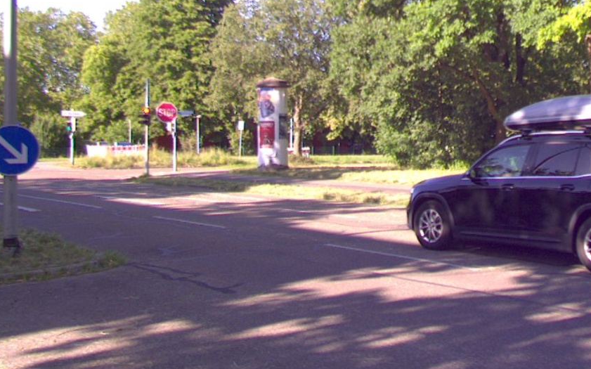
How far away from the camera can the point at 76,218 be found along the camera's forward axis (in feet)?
51.5

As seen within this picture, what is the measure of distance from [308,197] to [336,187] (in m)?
2.68

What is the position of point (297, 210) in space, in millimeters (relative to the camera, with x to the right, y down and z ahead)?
(97, 593, 17112)

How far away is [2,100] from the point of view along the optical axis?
71016mm

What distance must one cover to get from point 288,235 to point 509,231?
416cm

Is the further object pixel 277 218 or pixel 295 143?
pixel 295 143

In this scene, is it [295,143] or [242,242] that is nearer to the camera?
[242,242]

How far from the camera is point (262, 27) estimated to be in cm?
3940

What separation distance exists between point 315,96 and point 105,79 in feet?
126

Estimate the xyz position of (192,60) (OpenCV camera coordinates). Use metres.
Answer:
(-9.30, -11.25, 67.56)

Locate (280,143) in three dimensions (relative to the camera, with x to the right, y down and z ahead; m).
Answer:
(-0.63, -1.85, 32.74)

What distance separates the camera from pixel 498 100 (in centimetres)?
2827

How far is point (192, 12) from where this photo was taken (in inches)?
2663

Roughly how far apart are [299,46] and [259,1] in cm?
385

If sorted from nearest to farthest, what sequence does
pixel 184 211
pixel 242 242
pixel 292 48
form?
pixel 242 242, pixel 184 211, pixel 292 48

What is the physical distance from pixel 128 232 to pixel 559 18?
12122 millimetres

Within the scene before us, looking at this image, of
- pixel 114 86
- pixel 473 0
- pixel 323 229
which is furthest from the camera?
pixel 114 86

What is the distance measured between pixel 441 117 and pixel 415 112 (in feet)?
8.19

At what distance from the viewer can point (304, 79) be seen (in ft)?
148

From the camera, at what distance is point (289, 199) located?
2152 centimetres

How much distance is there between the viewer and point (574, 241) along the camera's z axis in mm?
7952

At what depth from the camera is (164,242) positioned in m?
11.1
